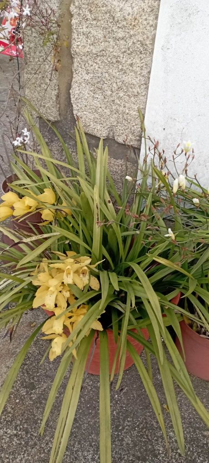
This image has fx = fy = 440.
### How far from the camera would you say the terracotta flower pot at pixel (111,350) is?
Judging by eye, the terracotta flower pot at pixel (111,350) is 116.3 centimeters from the camera.

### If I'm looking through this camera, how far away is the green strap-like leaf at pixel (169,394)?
The distance from the camera to the green strap-like leaf at pixel (169,394) is 97.3 centimeters.

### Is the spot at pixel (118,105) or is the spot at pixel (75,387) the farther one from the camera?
Ranking the spot at pixel (118,105) and the spot at pixel (75,387) by depth, the farther comes out as the spot at pixel (118,105).

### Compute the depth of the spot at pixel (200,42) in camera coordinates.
The camera sees the spot at pixel (200,42) at a depth of 108.7 centimeters.

